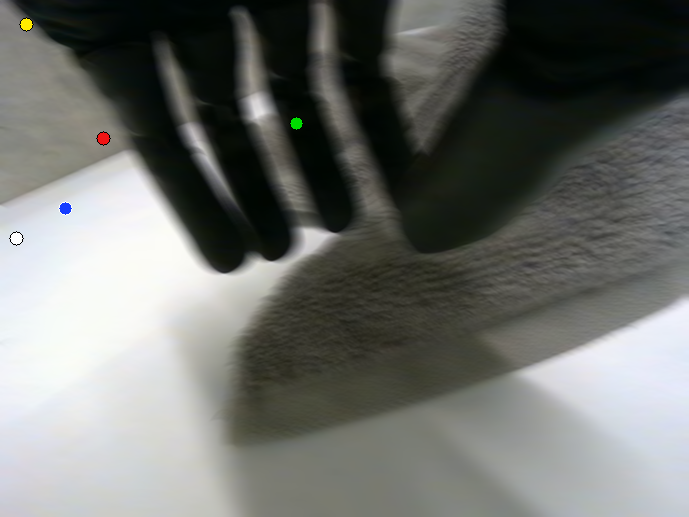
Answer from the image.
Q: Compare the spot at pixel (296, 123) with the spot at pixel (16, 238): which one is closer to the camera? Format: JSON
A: {"estimate": "spot at pixel (296, 123)"}
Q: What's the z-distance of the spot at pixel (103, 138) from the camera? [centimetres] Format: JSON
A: {"estimate_cm": 62.9}
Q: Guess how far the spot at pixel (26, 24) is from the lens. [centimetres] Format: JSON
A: {"estimate_cm": 54.2}
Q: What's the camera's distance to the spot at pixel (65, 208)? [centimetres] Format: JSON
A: {"estimate_cm": 45.9}
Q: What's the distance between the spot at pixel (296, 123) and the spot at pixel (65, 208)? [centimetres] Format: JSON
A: {"estimate_cm": 42.9}
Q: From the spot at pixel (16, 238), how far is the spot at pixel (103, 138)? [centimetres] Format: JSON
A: {"estimate_cm": 27.2}
